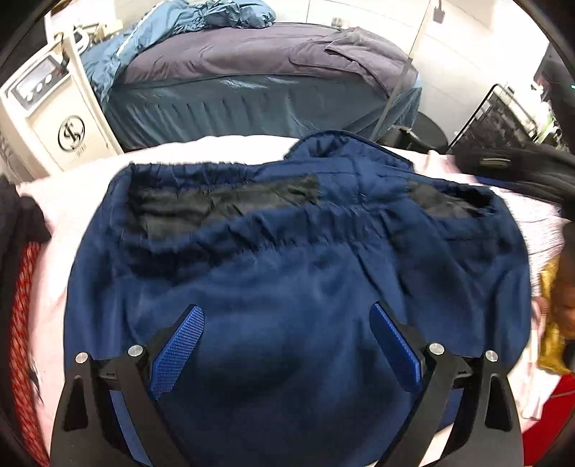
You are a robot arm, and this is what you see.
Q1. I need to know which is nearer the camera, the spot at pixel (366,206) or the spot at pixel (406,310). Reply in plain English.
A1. Of the spot at pixel (366,206) and the spot at pixel (406,310), the lower depth value goes to the spot at pixel (406,310).

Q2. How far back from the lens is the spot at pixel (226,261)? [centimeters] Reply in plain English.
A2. In this image, the depth of the spot at pixel (226,261) is roughly 17.0 cm.

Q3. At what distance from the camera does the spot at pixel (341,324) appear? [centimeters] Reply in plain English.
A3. The spot at pixel (341,324) lies at roughly 14.1 cm from the camera.

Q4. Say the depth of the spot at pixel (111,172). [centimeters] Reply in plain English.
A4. Looking through the camera, the spot at pixel (111,172) is about 28.0 cm away.

